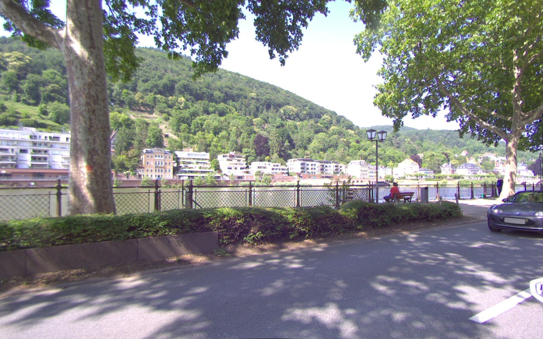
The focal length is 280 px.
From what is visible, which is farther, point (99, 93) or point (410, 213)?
point (410, 213)

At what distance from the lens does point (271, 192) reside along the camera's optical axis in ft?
37.2

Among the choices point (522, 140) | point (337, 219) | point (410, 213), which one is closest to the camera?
point (337, 219)

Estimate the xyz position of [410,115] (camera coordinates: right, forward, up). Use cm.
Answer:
(1265, 2565, 500)

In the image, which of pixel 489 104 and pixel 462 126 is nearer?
pixel 489 104

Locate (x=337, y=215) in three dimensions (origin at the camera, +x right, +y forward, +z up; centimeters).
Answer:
(170, 740, -112)

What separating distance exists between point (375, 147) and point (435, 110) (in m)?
15.5

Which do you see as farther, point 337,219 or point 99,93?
point 337,219

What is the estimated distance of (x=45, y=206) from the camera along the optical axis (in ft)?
24.5

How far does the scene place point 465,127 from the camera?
34450 mm

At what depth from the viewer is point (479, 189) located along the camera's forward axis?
24.0m

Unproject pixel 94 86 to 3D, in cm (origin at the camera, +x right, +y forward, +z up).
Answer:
(-380, 592, 175)

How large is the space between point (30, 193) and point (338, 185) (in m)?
12.8

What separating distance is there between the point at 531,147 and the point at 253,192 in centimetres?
4863

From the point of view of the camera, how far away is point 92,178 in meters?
5.91

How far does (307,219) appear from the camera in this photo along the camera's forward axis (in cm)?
683

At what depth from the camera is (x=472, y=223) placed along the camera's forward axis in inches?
374

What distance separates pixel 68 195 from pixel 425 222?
10.0 meters

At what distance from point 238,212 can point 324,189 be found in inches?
289

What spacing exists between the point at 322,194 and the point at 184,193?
6023mm

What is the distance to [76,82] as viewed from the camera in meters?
5.81

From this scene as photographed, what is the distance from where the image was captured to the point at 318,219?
22.9 feet

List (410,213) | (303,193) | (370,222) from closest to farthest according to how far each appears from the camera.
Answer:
(370,222), (410,213), (303,193)
